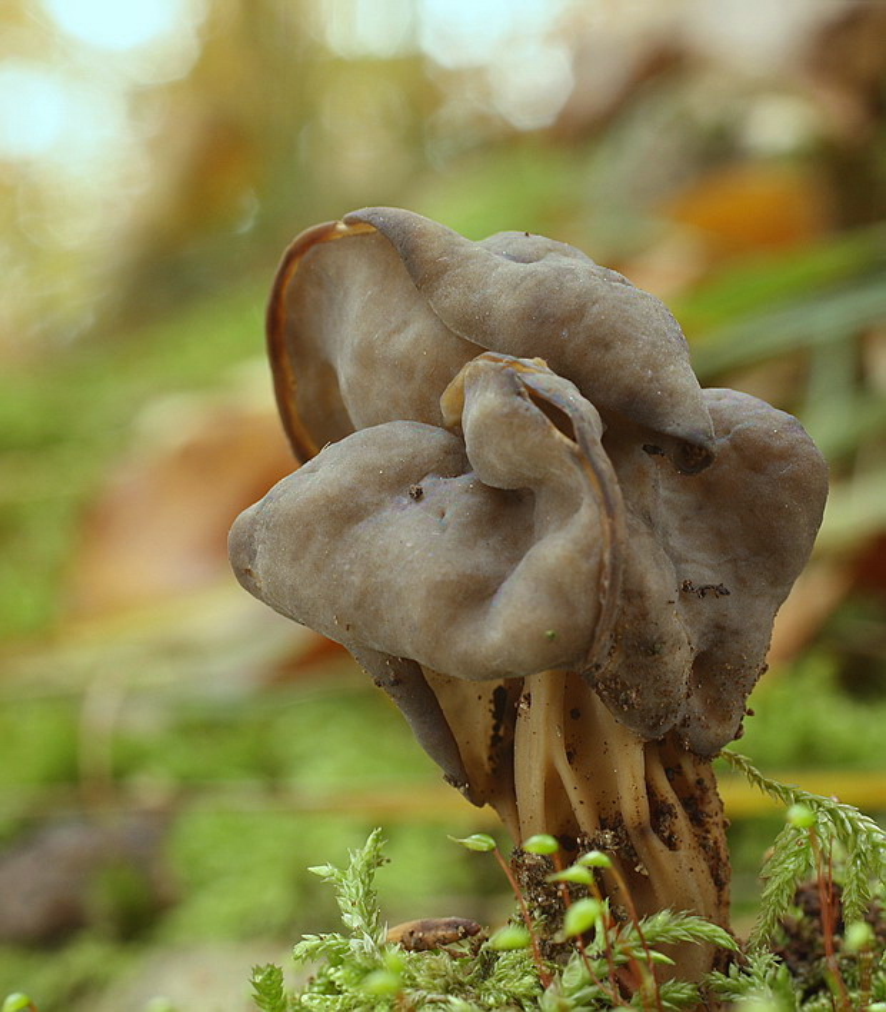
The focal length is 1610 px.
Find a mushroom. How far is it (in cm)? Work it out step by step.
Position in the image: (533, 535)
Edge pixels: (350, 215), (728, 912)
Size in pixels = √((728 − 350)² + (912 − 215)²) = 793 px
True size ≈ 5.7 cm
Depth = focal length × true size / size in pixels = 1610 × 5.7 / 793 = 11.6 cm
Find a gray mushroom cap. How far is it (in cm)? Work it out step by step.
Position in the image: (543, 551)
Edge pixels: (230, 542), (805, 559)
Size in pixels = √((805 − 230)² + (559 − 542)²) = 575 px
True size ≈ 4.0 cm
Depth = focal length × true size / size in pixels = 1610 × 4.0 / 575 = 11.2 cm
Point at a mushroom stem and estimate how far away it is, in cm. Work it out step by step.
Position in the image: (622, 804)
Edge pixels: (525, 681), (728, 921)
Size in pixels = √((728 − 525)² + (921 − 681)²) = 314 px
True size ≈ 2.4 cm
Depth = focal length × true size / size in pixels = 1610 × 2.4 / 314 = 12.3 cm
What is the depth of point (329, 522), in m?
0.11
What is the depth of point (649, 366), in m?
0.11
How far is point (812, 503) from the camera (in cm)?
11.8
